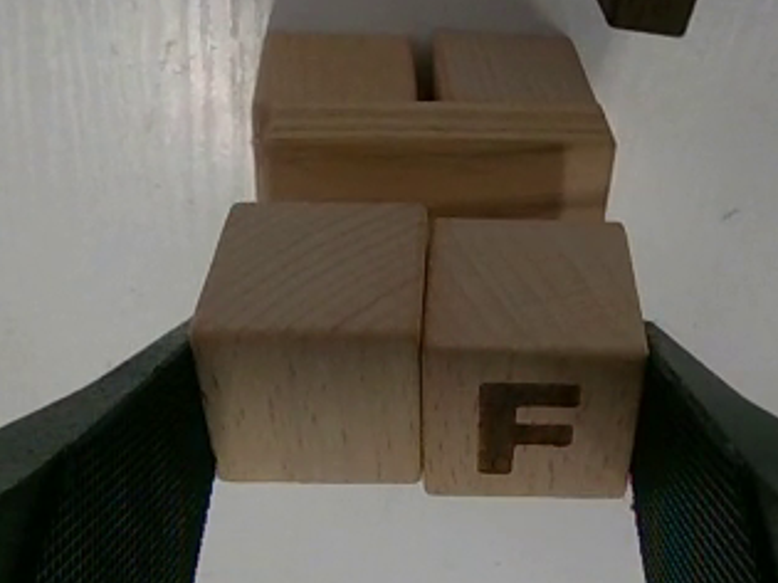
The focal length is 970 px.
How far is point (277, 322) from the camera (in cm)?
12.6
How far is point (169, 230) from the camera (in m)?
0.223
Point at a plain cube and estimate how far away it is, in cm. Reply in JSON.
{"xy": [309, 305], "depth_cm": 12.8}
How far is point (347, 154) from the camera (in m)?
0.163
